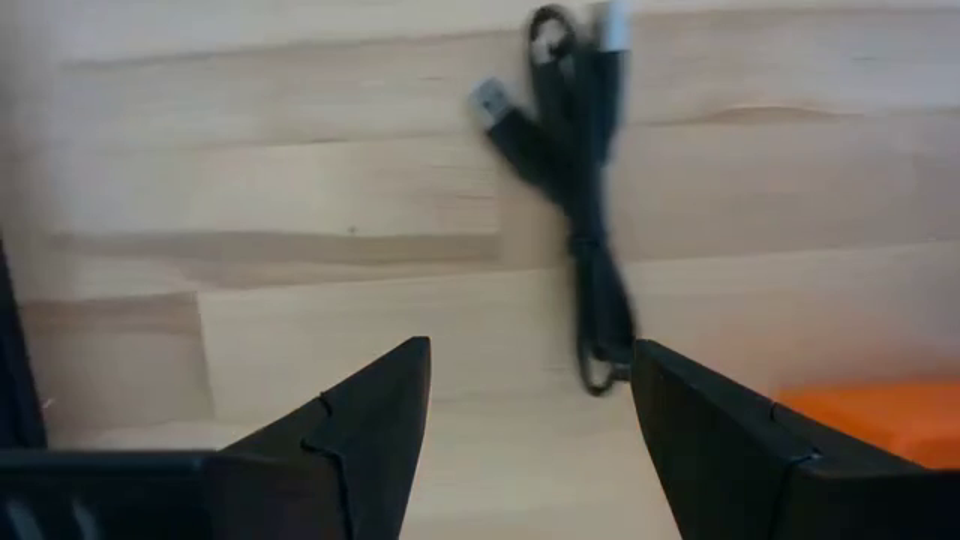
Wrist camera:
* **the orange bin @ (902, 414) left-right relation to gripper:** Right
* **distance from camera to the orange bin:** 16 centimeters
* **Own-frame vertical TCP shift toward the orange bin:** Down
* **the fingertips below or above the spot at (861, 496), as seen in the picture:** Above
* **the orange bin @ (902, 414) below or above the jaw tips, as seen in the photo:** Below
